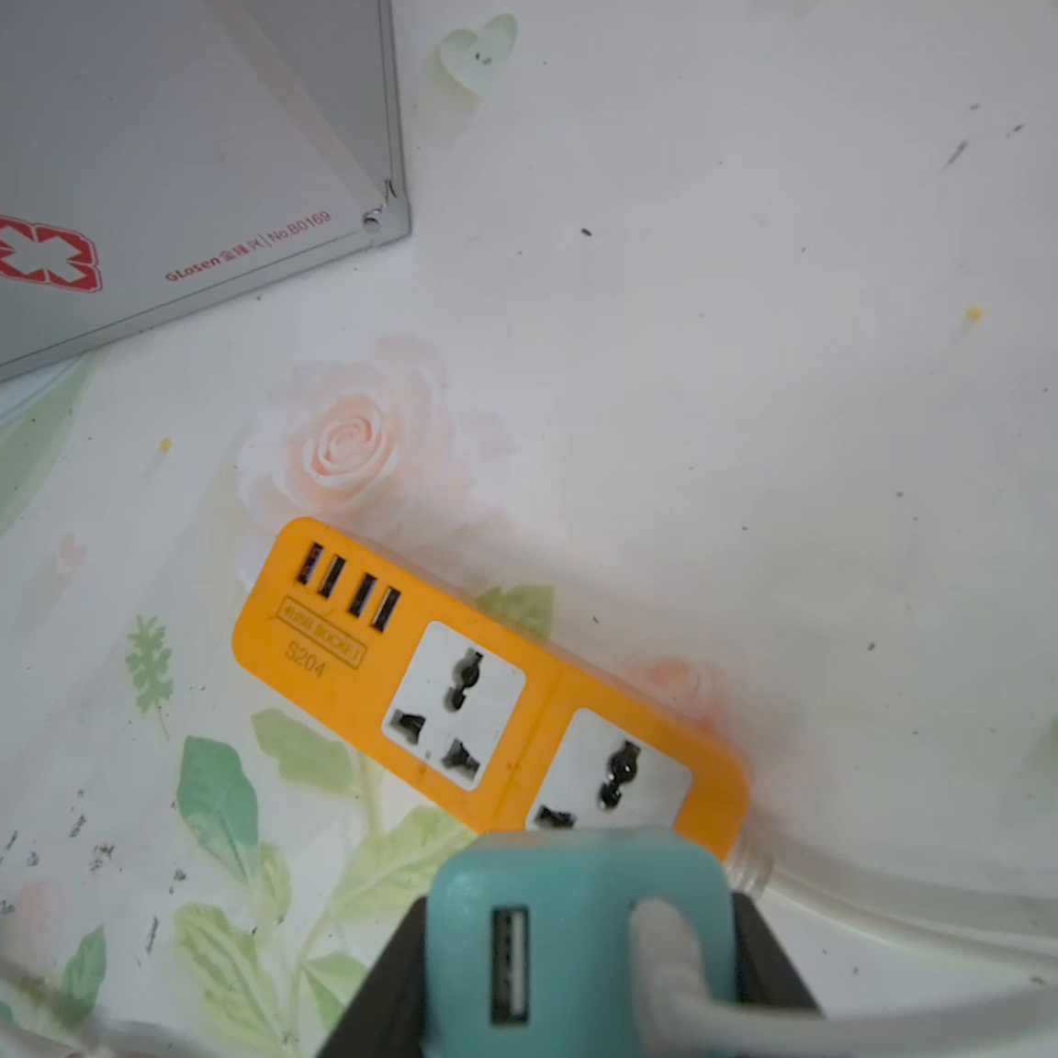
(1) Moving the orange power strip and the teal adapter only sideways so that one eclipses the other as seen from the camera, which does the eclipsing, the teal adapter or the orange power strip?
Solution: The teal adapter.
(2) First claim: the orange power strip is nearer the camera than the teal adapter. Second claim: the teal adapter is nearer the camera than the orange power strip. Which is true, the second claim or the first claim?
Solution: The second claim.
(3) Suppose a fan blew on the metal first-aid case near [10, 174] from the side that faces the centre of the picture. Which way would it get pushed, right or left?
Solution: Left.
